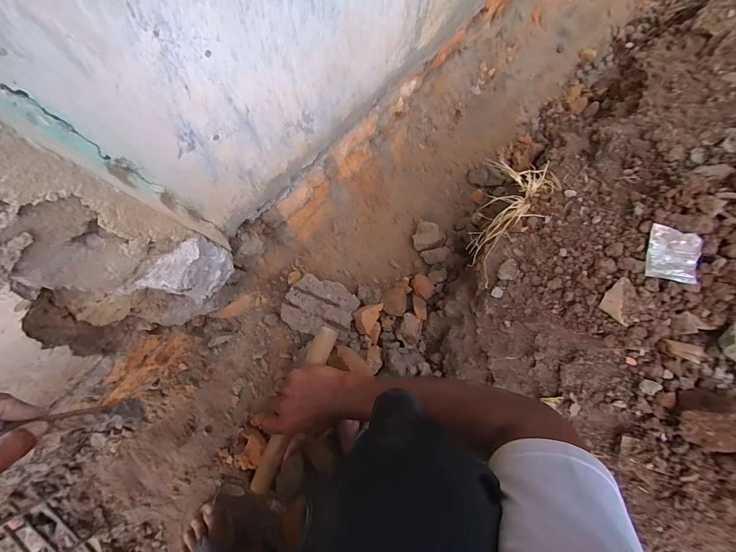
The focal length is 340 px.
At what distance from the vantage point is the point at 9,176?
0.19m

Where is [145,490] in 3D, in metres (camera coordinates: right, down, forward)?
(-0.435, 0.419, 0.671)

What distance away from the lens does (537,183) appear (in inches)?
22.99

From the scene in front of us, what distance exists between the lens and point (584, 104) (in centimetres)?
83.9

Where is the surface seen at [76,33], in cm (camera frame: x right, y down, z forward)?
(-17.7, -14.7, 20.5)

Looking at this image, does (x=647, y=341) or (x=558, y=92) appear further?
(x=558, y=92)

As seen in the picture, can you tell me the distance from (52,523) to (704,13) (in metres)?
1.70

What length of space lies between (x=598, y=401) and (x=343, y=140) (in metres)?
0.55

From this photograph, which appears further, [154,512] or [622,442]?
[154,512]

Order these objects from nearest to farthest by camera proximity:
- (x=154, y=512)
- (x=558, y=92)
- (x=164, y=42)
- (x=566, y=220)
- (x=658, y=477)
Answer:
1. (x=164, y=42)
2. (x=658, y=477)
3. (x=566, y=220)
4. (x=154, y=512)
5. (x=558, y=92)

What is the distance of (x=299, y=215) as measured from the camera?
65.5 cm

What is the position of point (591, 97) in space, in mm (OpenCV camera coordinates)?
(559, -446, 841)

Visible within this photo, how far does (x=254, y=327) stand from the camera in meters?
0.73

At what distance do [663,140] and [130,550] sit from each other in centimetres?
121.0

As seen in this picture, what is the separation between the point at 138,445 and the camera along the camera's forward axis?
27.42 inches

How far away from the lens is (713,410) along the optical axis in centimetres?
38.9

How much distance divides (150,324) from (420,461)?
48.4 centimetres

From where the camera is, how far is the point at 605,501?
0.824 ft

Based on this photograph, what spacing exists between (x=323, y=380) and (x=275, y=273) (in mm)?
345

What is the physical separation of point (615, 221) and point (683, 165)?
178mm

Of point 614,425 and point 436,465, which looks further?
point 614,425

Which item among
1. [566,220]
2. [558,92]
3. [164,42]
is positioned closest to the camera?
[164,42]

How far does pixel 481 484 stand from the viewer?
25.0 cm
